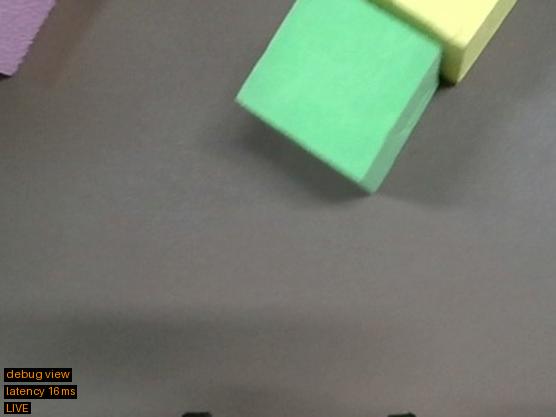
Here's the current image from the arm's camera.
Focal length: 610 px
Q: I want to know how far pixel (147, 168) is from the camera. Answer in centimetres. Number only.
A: 31.5
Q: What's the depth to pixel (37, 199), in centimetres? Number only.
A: 33.0
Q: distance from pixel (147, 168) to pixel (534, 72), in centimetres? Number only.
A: 19.3
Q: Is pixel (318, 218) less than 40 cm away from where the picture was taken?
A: yes
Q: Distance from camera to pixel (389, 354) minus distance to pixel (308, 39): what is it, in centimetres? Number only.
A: 4.3
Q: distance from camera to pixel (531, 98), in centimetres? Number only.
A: 27.0
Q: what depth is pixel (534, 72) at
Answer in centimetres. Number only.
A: 27.0
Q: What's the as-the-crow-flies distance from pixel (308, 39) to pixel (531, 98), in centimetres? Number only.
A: 11.0
